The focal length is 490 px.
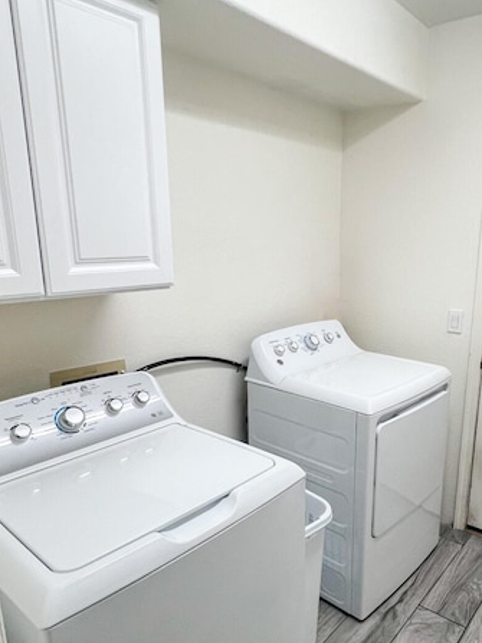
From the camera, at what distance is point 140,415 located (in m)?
1.58

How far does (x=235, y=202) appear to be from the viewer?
2158mm

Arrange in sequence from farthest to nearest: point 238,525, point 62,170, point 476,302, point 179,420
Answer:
point 476,302
point 179,420
point 62,170
point 238,525

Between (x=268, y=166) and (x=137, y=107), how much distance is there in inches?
36.6

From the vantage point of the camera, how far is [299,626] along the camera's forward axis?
1322mm

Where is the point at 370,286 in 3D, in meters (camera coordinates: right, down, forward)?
(0.72, -0.18, 2.59)

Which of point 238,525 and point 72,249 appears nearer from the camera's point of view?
point 238,525

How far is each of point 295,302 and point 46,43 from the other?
1501 mm

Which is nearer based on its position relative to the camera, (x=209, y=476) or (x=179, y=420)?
(x=209, y=476)

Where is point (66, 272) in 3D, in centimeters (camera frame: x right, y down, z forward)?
(-43, -12, 137)

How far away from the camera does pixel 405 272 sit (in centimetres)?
243

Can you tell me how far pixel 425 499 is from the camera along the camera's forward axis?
204 centimetres

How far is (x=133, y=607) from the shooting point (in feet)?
3.08

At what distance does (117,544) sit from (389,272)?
6.45ft

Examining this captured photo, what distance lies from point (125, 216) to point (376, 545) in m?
1.49

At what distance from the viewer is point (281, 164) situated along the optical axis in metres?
2.33

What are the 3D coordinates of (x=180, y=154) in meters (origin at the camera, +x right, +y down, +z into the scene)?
(-0.21, -0.62, 1.97)

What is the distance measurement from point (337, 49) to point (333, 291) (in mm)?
1232

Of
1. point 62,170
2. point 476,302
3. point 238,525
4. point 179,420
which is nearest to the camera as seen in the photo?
point 238,525

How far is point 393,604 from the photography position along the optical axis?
1889mm

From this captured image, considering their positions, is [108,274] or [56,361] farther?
[56,361]

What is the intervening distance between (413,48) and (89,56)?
1.52 meters

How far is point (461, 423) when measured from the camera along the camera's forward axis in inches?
90.0
